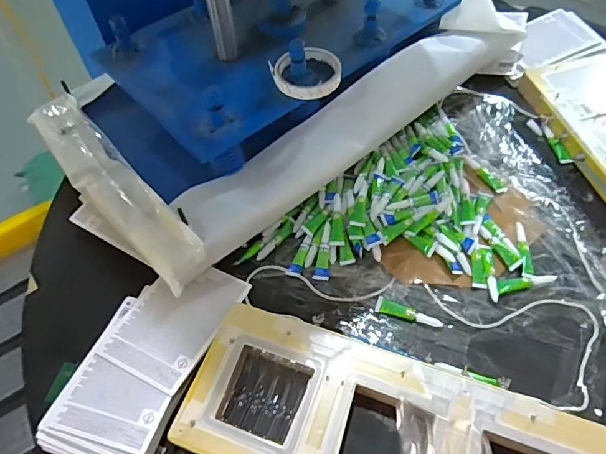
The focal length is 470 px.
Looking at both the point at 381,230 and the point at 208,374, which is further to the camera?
the point at 381,230

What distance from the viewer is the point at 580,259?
0.62 metres

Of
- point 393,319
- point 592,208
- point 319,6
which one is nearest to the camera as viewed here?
point 393,319

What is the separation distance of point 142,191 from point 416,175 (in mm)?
380

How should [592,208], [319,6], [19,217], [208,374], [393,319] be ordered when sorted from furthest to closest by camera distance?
[19,217]
[319,6]
[592,208]
[393,319]
[208,374]

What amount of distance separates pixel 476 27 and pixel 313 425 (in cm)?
63.4

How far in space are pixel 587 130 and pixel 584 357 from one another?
349 mm

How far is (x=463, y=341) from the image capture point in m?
0.57

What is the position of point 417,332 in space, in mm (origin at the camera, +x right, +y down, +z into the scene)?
(141, 130, 576)

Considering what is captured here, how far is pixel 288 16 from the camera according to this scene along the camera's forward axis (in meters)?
0.68

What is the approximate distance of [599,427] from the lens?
18.65 inches

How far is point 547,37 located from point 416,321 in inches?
23.33

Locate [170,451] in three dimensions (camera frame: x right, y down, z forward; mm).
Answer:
(-146, 249, 516)

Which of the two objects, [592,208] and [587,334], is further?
[592,208]

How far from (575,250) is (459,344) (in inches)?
8.57

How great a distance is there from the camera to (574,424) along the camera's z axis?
1.563ft

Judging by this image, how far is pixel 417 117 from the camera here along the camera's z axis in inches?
29.43

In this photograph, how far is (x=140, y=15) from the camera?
0.82m

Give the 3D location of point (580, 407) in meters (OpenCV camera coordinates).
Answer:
(0.309, 0.201, 0.520)

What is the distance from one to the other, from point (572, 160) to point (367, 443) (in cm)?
51.6

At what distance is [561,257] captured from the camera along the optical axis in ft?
2.05

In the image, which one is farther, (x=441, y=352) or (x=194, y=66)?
(x=194, y=66)

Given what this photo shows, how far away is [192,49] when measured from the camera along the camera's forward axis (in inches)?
27.10
